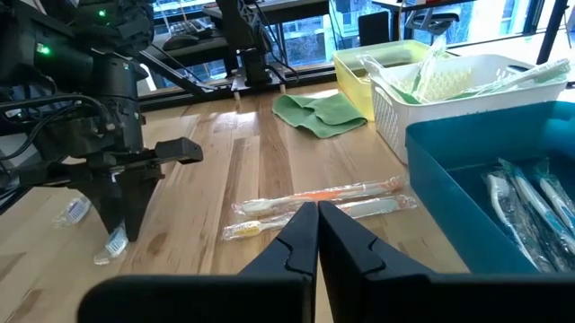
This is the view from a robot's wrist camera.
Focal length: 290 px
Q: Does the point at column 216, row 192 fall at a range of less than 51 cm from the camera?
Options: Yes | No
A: Yes
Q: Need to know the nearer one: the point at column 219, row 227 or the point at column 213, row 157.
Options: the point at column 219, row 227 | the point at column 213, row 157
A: the point at column 219, row 227
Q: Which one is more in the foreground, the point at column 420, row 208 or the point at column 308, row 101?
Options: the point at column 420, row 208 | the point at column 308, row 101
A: the point at column 420, row 208
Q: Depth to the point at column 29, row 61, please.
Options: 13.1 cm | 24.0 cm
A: 24.0 cm
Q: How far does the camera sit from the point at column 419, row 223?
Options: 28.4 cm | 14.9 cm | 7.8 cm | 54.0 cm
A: 28.4 cm
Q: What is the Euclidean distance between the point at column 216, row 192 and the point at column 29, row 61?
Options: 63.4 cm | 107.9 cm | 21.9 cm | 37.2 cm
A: 21.9 cm
